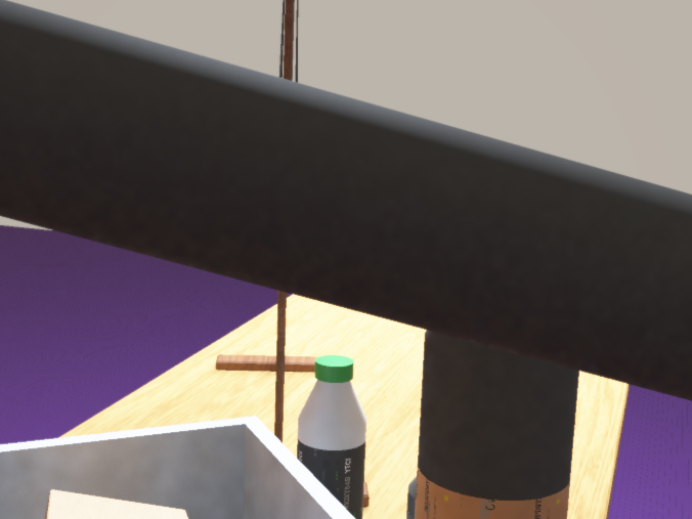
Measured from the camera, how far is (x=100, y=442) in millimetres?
716

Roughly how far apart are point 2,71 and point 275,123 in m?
0.069

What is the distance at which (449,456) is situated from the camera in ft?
1.873

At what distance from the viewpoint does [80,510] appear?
631 millimetres

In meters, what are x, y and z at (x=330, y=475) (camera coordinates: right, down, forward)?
(-0.012, 0.164, 0.791)

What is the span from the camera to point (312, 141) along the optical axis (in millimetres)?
264

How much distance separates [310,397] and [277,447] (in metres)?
0.090

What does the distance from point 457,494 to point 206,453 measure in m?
0.241

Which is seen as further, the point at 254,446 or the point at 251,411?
the point at 251,411

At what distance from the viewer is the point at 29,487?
0.701 meters

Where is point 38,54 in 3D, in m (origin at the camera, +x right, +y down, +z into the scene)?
(-0.077, -0.051, 0.258)

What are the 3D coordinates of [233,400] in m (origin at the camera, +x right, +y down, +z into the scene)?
(-0.125, 0.158, 1.158)

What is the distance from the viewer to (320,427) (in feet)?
2.577

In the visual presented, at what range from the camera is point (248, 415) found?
3.661 ft

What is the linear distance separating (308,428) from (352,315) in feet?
2.468

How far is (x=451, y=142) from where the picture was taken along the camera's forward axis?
10.82 inches

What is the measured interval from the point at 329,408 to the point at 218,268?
520 mm

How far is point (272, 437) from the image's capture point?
73.3 cm

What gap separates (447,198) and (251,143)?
0.170 feet
